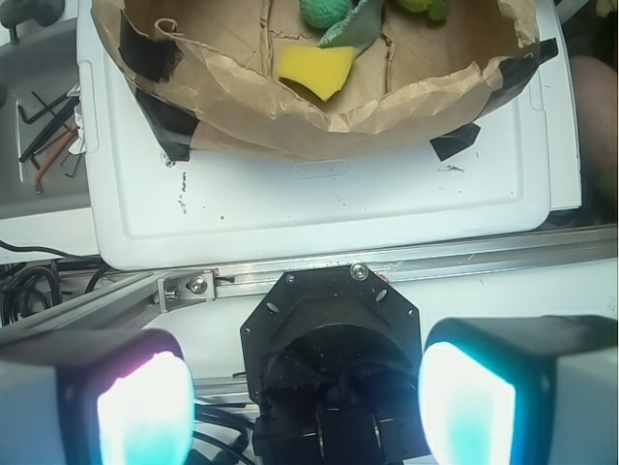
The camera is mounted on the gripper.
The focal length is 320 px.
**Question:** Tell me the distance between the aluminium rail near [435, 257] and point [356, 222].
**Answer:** around 7.4 cm

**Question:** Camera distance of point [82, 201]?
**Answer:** around 28.1 cm

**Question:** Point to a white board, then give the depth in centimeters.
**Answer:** [339, 194], 27.5 cm

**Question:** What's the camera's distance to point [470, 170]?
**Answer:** around 27.2 cm

